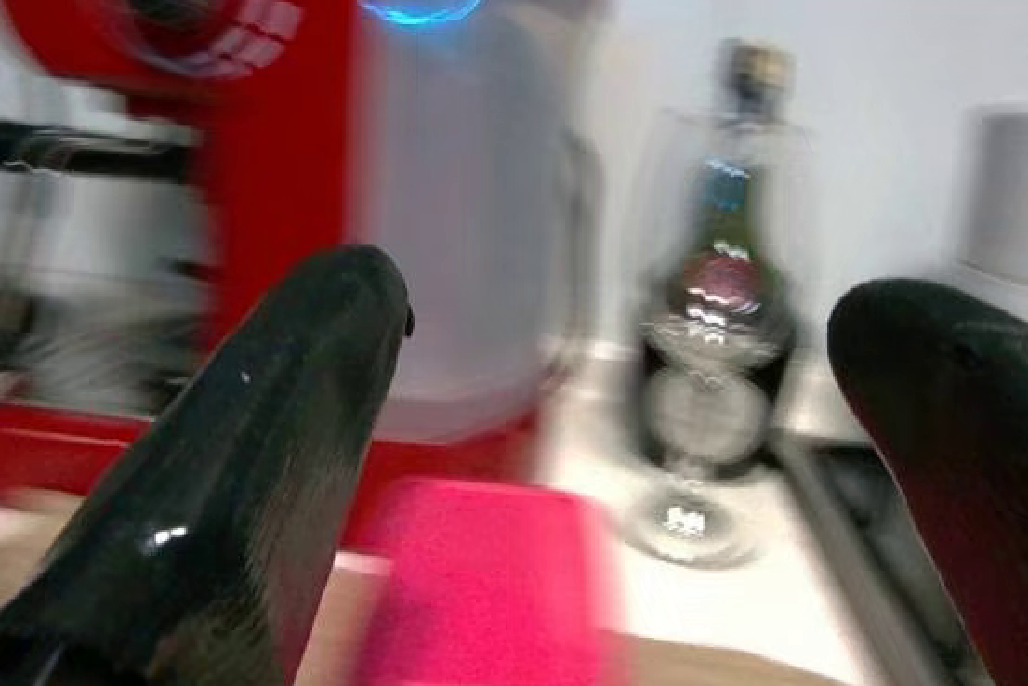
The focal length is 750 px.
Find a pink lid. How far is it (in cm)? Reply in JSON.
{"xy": [497, 597], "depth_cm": 17.7}
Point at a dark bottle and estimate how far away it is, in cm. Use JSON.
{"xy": [727, 276], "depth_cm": 37.2}
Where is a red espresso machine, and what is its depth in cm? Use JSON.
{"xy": [365, 30], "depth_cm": 27.7}
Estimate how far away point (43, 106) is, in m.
0.499
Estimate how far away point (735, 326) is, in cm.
34.9
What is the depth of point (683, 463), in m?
0.376
